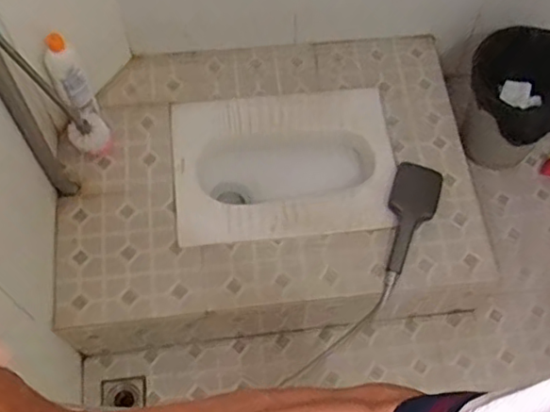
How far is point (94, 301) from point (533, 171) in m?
1.084

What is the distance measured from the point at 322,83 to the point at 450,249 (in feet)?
1.700

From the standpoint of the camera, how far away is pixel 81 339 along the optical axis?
132.1 centimetres

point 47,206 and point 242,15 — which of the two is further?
point 242,15

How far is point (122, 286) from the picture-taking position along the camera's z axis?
4.270 ft

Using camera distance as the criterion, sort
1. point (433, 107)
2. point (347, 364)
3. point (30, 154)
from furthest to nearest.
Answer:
1. point (433, 107)
2. point (347, 364)
3. point (30, 154)

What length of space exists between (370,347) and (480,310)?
10.64 inches

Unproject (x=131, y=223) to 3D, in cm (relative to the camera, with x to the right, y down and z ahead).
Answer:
(-30.3, 3.9, 134.2)

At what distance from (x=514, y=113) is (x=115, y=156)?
0.891 m

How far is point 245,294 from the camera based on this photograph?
1316mm

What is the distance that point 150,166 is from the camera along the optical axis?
1.458 metres

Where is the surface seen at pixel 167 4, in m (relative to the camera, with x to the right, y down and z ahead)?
(-0.248, -0.461, 1.513)

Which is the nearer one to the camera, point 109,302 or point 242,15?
point 109,302

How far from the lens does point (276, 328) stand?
1428 millimetres

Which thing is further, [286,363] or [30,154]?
[286,363]

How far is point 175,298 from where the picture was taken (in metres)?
1.300

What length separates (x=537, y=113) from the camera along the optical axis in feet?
4.613

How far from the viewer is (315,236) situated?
53.62 inches

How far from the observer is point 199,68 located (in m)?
1.566

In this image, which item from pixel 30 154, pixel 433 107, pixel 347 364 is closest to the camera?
pixel 30 154

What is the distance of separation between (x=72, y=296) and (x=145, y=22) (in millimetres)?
672

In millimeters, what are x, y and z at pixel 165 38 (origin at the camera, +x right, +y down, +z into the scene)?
(-261, -397, 1560)

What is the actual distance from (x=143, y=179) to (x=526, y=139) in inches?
34.67
